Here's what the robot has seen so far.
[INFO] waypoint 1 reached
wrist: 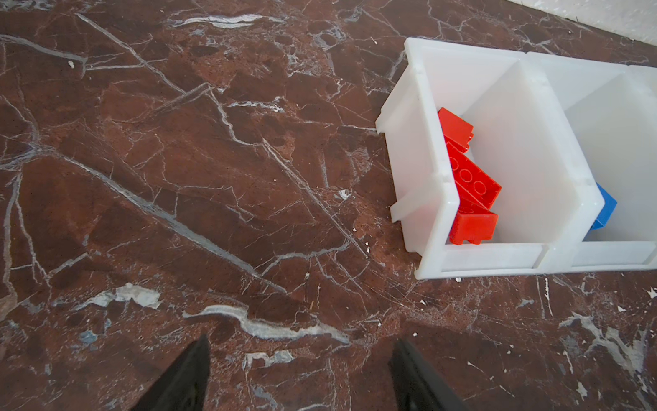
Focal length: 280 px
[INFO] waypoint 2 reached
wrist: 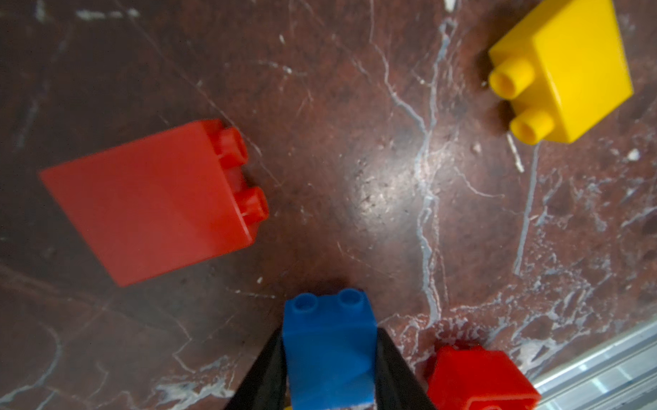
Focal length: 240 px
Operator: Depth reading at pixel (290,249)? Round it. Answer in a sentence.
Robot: Pixel (290,249) has a depth from the camera of 0.09 m.
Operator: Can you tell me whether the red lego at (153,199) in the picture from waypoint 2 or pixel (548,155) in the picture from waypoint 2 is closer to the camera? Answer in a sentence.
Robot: Of the two, the red lego at (153,199) in the picture from waypoint 2 and pixel (548,155) in the picture from waypoint 2, the one nearest the camera is the red lego at (153,199) in the picture from waypoint 2.
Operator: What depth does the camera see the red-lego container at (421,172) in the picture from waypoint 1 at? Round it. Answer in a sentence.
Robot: The depth of the red-lego container at (421,172) in the picture from waypoint 1 is 0.23 m.
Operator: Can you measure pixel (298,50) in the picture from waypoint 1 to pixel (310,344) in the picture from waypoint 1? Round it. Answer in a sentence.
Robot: Pixel (298,50) in the picture from waypoint 1 and pixel (310,344) in the picture from waypoint 1 sit about 0.28 m from each other.
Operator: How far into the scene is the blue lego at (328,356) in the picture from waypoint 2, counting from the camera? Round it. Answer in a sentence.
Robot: The photo places the blue lego at (328,356) in the picture from waypoint 2 at a depth of 0.08 m.
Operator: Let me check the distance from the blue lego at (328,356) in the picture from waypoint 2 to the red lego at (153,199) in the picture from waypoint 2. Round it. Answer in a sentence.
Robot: Going straight from the blue lego at (328,356) in the picture from waypoint 2 to the red lego at (153,199) in the picture from waypoint 2 covers 0.07 m.
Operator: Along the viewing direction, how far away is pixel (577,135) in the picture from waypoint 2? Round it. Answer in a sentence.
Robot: Pixel (577,135) in the picture from waypoint 2 sits 0.07 m from the camera.
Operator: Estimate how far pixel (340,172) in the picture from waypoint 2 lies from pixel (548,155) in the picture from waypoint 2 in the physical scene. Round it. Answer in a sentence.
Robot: Pixel (548,155) in the picture from waypoint 2 and pixel (340,172) in the picture from waypoint 2 are 0.08 m apart.
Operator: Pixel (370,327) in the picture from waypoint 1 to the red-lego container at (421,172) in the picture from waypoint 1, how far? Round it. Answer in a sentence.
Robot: In the real scene, pixel (370,327) in the picture from waypoint 1 and the red-lego container at (421,172) in the picture from waypoint 1 are separated by 0.12 m, point to point.
